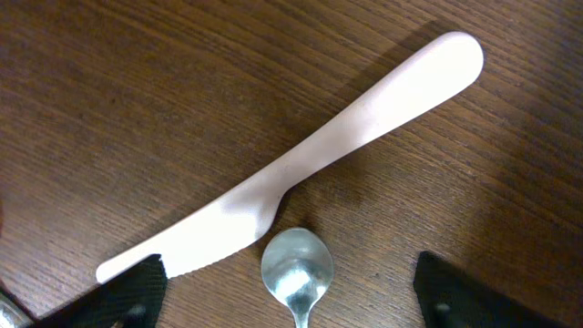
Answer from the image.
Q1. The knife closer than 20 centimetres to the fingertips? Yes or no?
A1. Yes.

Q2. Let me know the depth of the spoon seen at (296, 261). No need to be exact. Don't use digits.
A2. Eleven centimetres.

